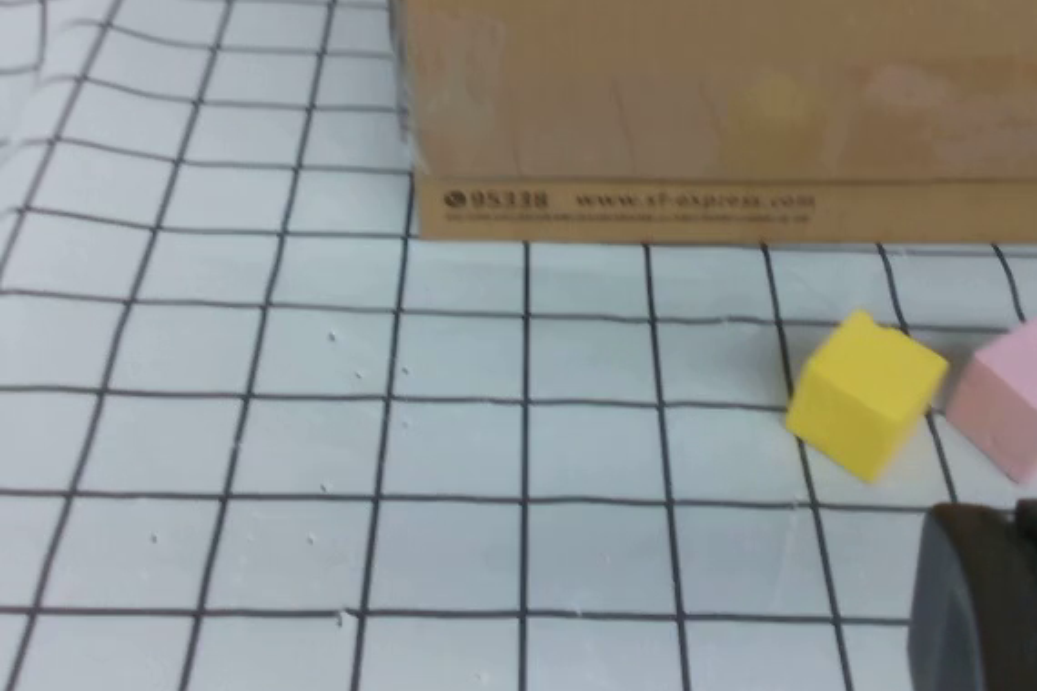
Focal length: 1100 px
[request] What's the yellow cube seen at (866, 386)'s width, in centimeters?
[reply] approximately 4.1 cm
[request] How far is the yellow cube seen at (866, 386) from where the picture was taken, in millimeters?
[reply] approximately 367 mm
